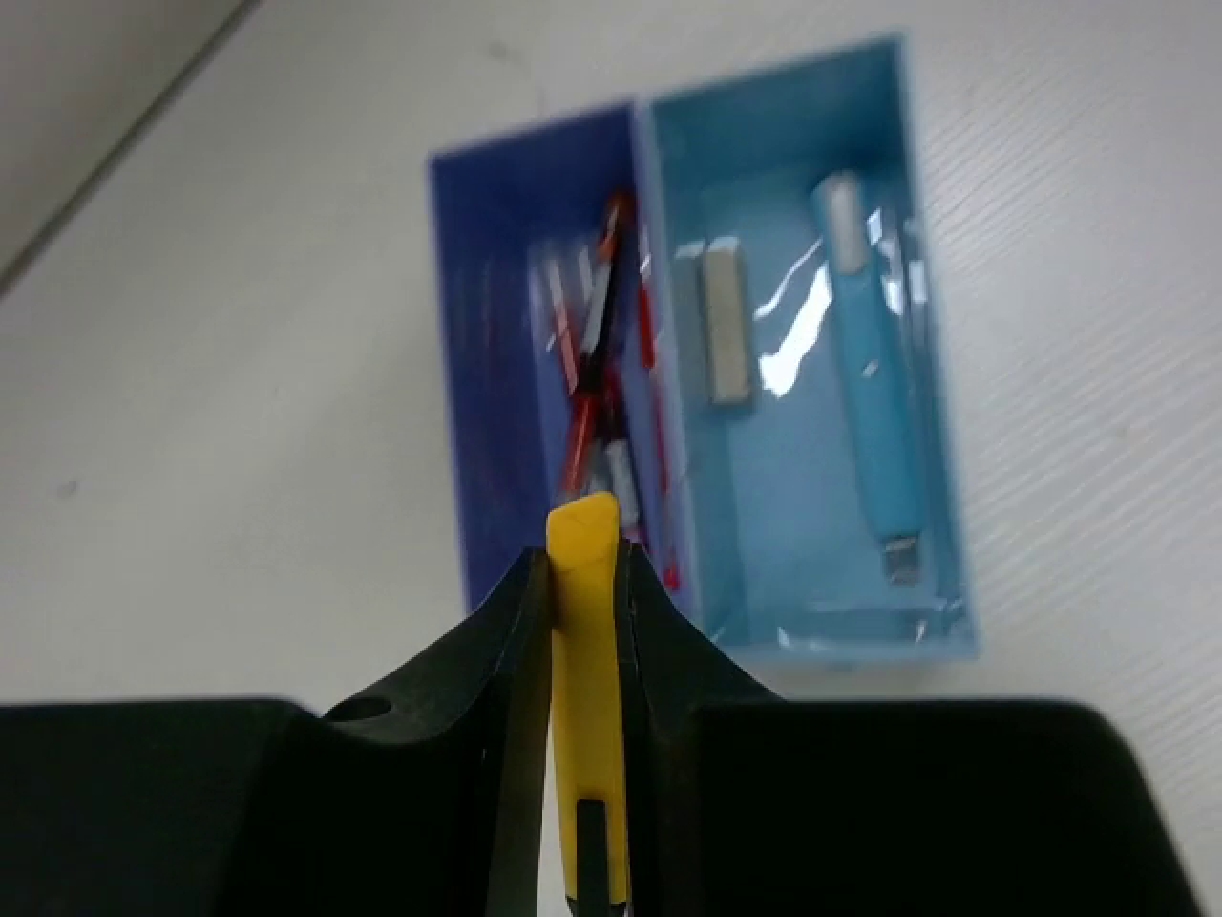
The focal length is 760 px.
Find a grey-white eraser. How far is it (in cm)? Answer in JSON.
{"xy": [718, 266], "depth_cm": 26.4}
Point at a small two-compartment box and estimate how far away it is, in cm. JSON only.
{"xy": [770, 524], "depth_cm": 27.1}
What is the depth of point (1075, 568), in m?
0.25
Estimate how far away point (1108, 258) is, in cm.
24.6
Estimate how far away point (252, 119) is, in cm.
36.4
